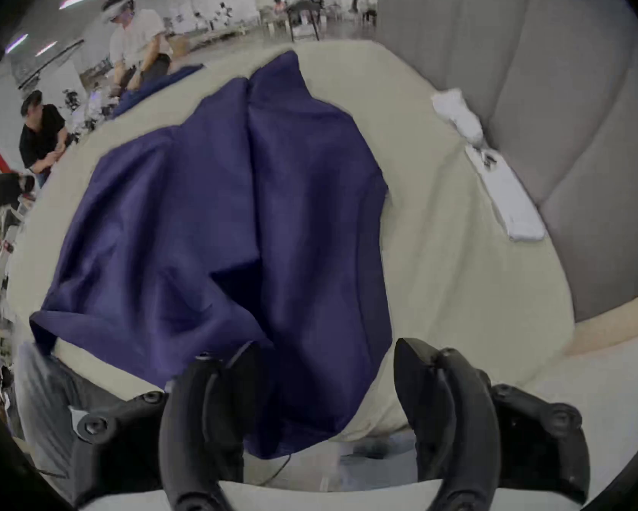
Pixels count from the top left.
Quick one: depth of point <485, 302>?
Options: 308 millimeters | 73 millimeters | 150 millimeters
150 millimeters
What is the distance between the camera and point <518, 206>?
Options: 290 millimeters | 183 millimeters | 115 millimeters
183 millimeters
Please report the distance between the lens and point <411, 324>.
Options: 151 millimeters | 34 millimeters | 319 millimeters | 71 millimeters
151 millimeters
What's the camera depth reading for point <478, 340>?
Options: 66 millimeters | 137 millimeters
137 millimeters
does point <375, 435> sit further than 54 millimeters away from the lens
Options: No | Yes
Yes
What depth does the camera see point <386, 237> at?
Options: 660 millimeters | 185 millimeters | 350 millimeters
185 millimeters
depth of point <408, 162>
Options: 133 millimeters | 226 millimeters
226 millimeters
